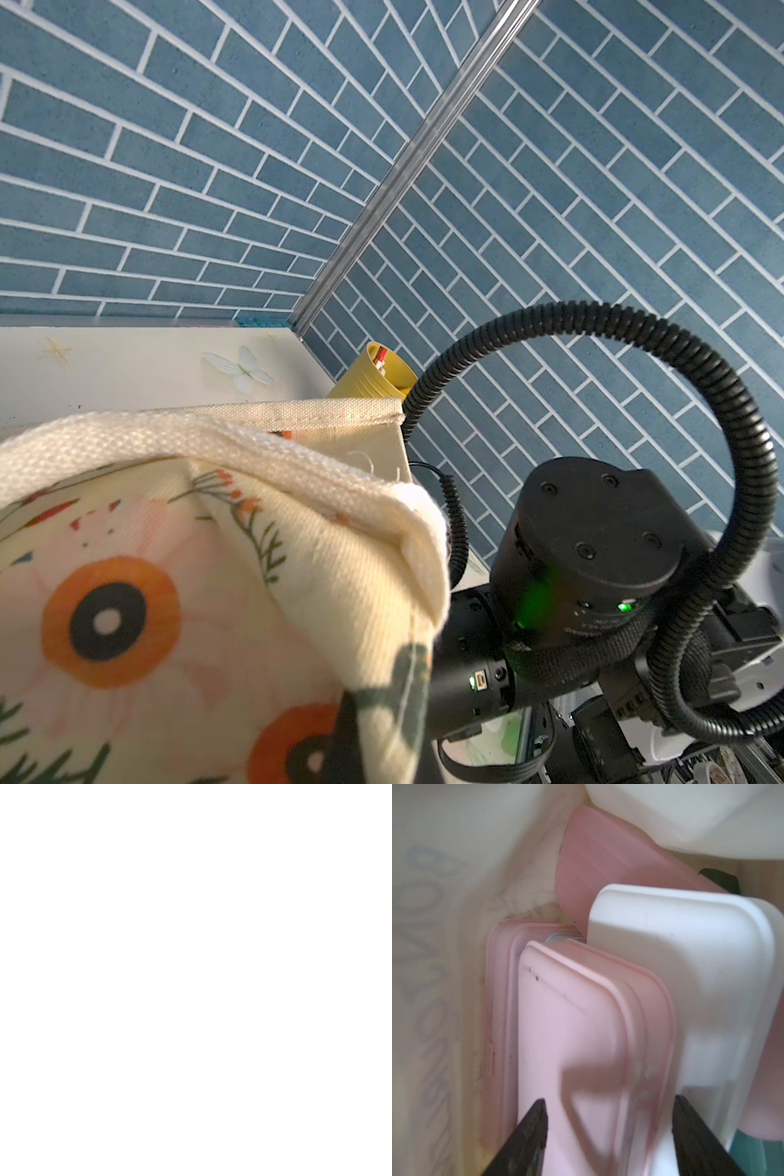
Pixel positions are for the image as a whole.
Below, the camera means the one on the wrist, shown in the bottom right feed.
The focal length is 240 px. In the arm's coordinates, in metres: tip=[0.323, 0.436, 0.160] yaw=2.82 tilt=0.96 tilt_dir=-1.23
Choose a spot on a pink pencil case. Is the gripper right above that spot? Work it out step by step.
Pink pencil case: at (584, 1026)
Where the gripper would land: (604, 1105)
Offset right in the image: about 0.007 m, after correcting for the viewing angle (in raw pixels, the point is left of the landing spot)
Offset up in the image: about 0.029 m
Image right, in the arm's axes = (cos(yaw), sin(yaw)) = (cos(2.82), sin(2.82)) = (-0.949, 0.316)
Image up, in the arm's axes = (-sin(yaw), cos(yaw)) = (-0.316, -0.949)
Move = offset right * image right + offset up * image up = 0.007 * (-0.949, 0.316) + 0.029 * (-0.316, -0.949) = (-0.016, -0.025) m
Target = tip + move = (0.323, 0.436) + (-0.016, -0.025) = (0.307, 0.411) m
Length of the move = sqrt((-0.016)^2 + (-0.025)^2) = 0.030 m
Lined up (within 0.02 m)? 0.030 >= 0.02, so no
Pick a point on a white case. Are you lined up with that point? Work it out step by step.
White case: at (684, 970)
Where the gripper would land: (604, 1105)
Offset right in the image: about 0.035 m
Offset up in the image: about 0.046 m
Image right, in the arm's axes = (cos(yaw), sin(yaw)) = (cos(2.82), sin(2.82)) = (-0.949, 0.316)
Image up, in the arm's axes = (-sin(yaw), cos(yaw)) = (-0.316, -0.949)
Move = offset right * image right + offset up * image up = 0.035 * (-0.949, 0.316) + 0.046 * (-0.316, -0.949) = (-0.048, -0.033) m
Target = tip + move = (0.323, 0.436) + (-0.048, -0.033) = (0.275, 0.403) m
Length of the move = sqrt((-0.048)^2 + (-0.033)^2) = 0.058 m
Lined up (within 0.02 m)? 0.058 >= 0.02, so no
